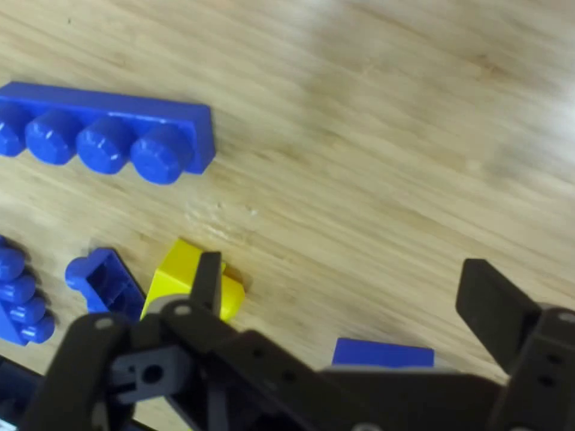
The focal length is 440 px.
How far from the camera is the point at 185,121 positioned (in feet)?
0.70

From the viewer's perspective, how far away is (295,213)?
255mm

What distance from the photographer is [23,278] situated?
1.244 ft

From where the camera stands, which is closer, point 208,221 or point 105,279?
point 208,221

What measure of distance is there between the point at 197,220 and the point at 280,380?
0.21 meters

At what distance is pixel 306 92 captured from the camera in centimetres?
20.5

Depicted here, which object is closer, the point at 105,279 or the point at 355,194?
the point at 355,194

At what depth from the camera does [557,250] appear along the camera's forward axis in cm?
22.1

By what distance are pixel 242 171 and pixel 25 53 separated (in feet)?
0.45

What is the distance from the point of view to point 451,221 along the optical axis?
0.748 feet

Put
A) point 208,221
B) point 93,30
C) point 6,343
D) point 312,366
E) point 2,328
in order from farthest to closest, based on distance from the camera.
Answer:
point 6,343
point 2,328
point 312,366
point 208,221
point 93,30

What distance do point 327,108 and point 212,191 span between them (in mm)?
92

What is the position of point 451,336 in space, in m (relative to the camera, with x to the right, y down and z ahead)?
(0.103, 0.077, 0.284)

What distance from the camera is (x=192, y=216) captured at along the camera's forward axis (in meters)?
0.28

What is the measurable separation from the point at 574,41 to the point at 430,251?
11.8 centimetres

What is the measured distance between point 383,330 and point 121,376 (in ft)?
0.74

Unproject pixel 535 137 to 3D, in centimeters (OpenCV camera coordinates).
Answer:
(10.3, -3.2, 18.9)

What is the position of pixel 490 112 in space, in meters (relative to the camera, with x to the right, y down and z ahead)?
(0.084, -0.043, 0.188)

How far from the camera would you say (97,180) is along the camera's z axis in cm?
28.7

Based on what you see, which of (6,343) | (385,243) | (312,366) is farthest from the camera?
(6,343)

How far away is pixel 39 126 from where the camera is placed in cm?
21.9

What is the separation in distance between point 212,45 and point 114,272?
20.3 centimetres

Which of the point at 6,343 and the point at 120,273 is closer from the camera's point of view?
the point at 120,273
